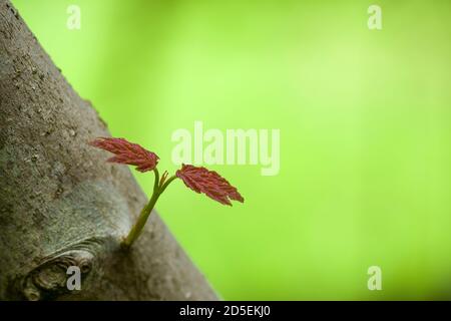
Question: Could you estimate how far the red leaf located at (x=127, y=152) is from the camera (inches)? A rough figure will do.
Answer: Around 10 inches.

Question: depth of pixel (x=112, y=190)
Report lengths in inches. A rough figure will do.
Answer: I'd estimate 11 inches.

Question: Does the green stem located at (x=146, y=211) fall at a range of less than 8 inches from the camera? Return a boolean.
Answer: False

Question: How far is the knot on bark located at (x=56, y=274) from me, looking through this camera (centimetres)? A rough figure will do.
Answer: It's roughly 26 centimetres from the lens.

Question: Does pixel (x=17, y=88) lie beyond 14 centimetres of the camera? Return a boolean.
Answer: True

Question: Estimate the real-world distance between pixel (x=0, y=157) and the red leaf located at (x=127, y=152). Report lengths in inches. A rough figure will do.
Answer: Roughly 2 inches in a straight line.

